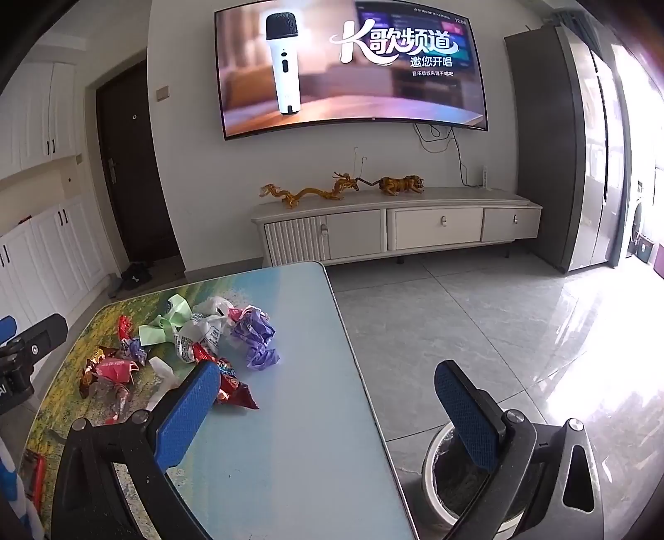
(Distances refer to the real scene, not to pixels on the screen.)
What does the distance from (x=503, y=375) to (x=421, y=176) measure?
118.8 cm

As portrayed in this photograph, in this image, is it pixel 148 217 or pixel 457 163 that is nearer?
pixel 457 163

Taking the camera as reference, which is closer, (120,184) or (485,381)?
(485,381)

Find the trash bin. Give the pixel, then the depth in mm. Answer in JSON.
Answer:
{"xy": [432, 482], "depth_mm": 283}

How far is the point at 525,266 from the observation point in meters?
1.280

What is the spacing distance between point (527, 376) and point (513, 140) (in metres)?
1.648

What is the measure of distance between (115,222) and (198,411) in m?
2.669

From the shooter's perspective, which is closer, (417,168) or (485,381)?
(485,381)

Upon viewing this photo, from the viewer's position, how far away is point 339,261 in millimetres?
1277

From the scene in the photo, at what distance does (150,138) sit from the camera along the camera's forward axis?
147.5 centimetres

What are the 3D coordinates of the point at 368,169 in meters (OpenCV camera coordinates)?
(0.229, -0.669, 1.308)

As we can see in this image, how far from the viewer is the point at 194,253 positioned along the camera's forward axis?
1.465 meters

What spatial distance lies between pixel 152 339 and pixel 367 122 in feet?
4.453

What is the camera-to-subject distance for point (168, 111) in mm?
983

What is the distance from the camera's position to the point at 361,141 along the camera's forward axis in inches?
48.28

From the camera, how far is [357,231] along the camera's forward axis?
120.3 cm

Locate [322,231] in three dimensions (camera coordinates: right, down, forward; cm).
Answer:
(-2.6, -27.3, 117.9)

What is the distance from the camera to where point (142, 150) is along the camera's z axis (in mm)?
1516
